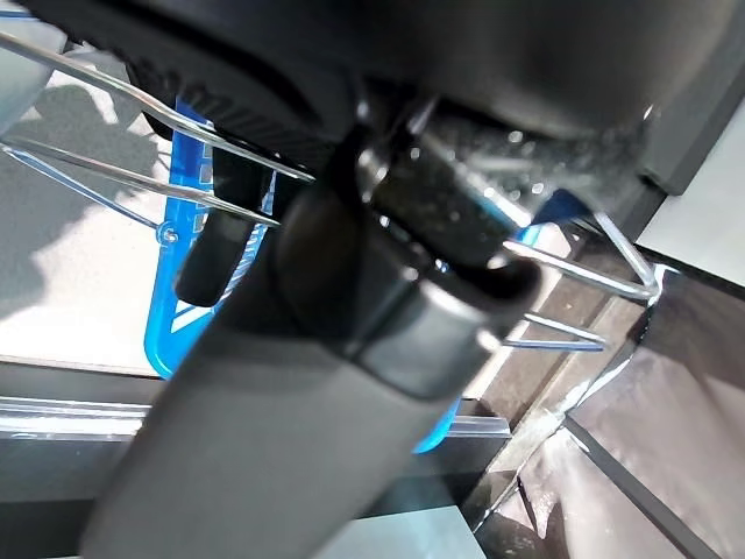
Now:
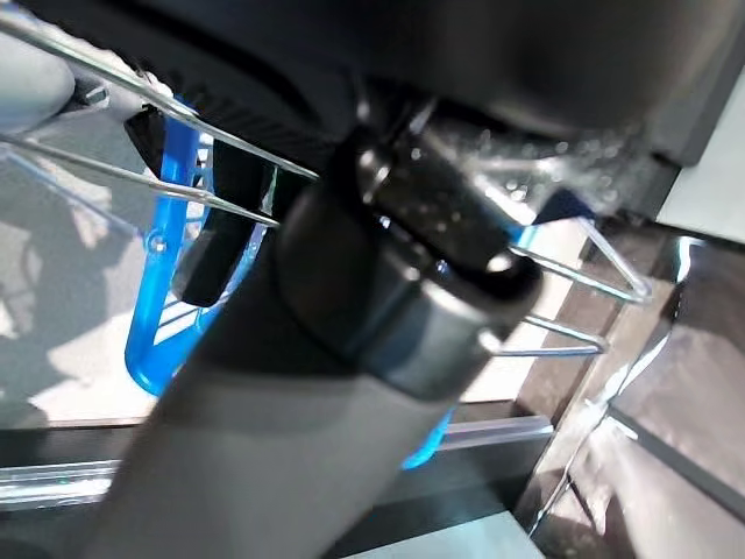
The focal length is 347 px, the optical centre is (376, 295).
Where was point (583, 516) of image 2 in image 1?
[527, 519]
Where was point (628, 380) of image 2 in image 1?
[587, 394]
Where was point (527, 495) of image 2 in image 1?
[477, 492]
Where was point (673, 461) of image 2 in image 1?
[617, 476]
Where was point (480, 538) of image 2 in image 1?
[426, 528]
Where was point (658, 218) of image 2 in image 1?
[637, 241]
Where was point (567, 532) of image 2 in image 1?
[509, 533]
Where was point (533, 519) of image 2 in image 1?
[480, 517]
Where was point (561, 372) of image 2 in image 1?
[526, 378]
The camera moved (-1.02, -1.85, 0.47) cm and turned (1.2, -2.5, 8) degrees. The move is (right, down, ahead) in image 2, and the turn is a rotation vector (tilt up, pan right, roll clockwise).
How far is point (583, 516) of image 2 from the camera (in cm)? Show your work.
Same point in image 1: (527, 519)
Lens distortion: small
Corrected for the turn = (527, 519) rotated by (-1.2, 2.5, -8) degrees = (579, 509)
Shift in y = 509 − 516 = -7 px, too small to triangulate
Depth by eye ≈ 95.9 cm
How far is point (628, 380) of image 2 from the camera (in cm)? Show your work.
Same point in image 1: (587, 394)
Lens distortion: small
Corrected for the turn = (587, 394) rotated by (-1.2, 2.5, -8) degrees = (622, 372)
Shift in y = 372 − 380 = -8 px, too small to triangulate
Depth by eye ≈ 89.3 cm
